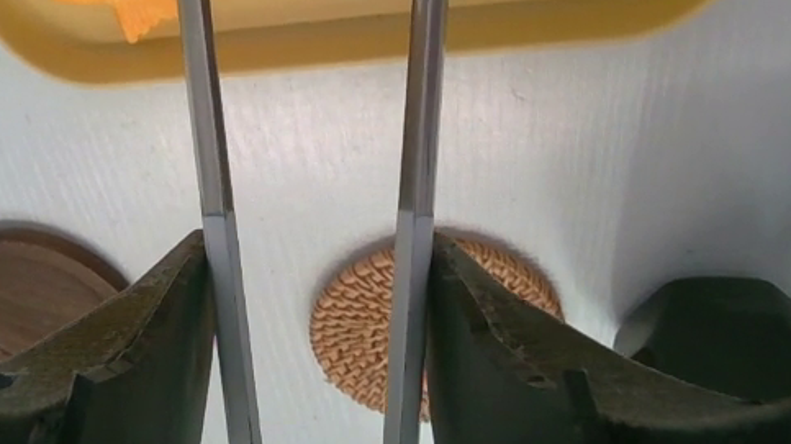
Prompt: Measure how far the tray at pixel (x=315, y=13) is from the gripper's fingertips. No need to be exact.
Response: 9 centimeters

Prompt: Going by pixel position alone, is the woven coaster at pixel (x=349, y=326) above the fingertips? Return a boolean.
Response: false

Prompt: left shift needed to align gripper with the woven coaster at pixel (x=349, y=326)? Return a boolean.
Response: false

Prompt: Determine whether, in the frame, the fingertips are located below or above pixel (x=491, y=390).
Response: above

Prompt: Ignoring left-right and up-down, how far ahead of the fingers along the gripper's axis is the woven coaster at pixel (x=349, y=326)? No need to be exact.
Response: 4 centimeters

